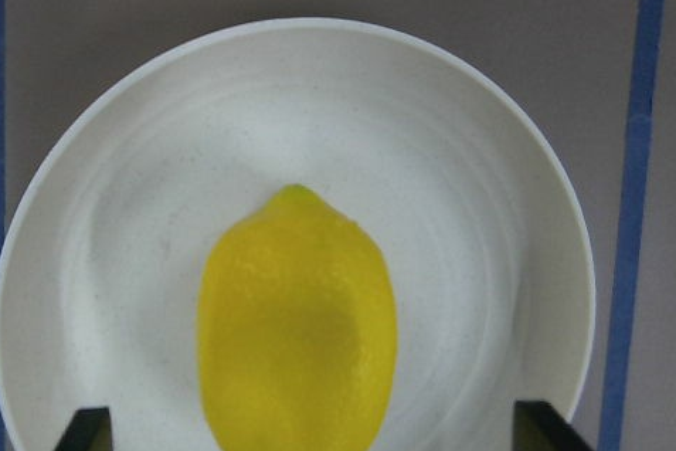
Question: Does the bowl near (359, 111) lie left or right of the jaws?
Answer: I'd say right.

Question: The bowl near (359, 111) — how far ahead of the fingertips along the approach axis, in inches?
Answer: 3.0 inches more.

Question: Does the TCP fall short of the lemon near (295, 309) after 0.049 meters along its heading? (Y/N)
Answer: N

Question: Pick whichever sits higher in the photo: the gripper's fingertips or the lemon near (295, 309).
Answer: The lemon near (295, 309) is higher in the photo.

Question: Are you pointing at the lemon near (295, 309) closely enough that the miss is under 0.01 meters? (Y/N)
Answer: N

